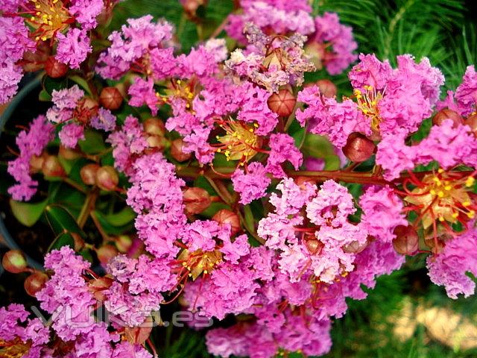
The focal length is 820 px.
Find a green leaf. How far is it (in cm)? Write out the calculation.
Location: (62, 227)
Endpoints: (53, 204), (71, 247)
Size in the image = sqrt((71 - 53)^2 + (247 - 204)^2) = 47 px
True size ≈ 1.3 cm
Depth = focal length * true size / size in the image = 820 * 1.3 / 47 = 22.7 cm
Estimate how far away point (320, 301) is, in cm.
23.6
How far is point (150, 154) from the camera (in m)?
0.237
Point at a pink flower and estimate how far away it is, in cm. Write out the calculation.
Location: (27, 153)
Endpoints: (16, 199), (42, 115)
Size in the image = sqrt((42 - 16)^2 + (199 - 115)^2) = 88 px
True size ≈ 2.7 cm
Depth = focal length * true size / size in the image = 820 * 2.7 / 88 = 25.2 cm
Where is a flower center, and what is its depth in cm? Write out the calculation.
Location: (444, 198)
Endpoints: (404, 199), (475, 196)
Size in the image = sqrt((475 - 404)^2 + (199 - 196)^2) = 71 px
True size ≈ 1.7 cm
Depth = focal length * true size / size in the image = 820 * 1.7 / 71 = 19.6 cm
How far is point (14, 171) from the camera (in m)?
0.252
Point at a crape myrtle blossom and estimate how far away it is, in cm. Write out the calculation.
Location: (376, 101)
Endpoints: (299, 121), (443, 80)
Size in the image = sqrt((443 - 299)^2 + (121 - 80)^2) = 150 px
True size ≈ 3.8 cm
Depth = focal length * true size / size in the image = 820 * 3.8 / 150 = 20.8 cm
